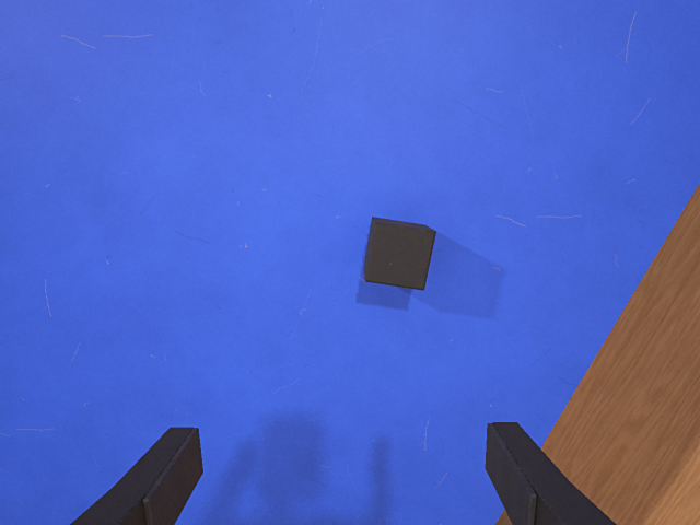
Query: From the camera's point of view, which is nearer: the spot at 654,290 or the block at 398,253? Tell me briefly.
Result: It looks like the block at 398,253 is nearer.
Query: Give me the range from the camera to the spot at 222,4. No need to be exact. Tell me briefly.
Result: The depth is 8in.
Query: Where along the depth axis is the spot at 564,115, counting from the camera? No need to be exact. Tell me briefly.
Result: I'd say 9in.
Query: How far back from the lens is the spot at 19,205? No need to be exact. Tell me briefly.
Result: It's about 9in away.
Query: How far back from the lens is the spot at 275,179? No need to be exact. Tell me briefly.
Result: Roughly 9in from the viewpoint.
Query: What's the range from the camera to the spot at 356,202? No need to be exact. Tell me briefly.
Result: 9in from the camera.
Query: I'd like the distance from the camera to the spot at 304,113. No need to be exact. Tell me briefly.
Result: 9in, roughly.
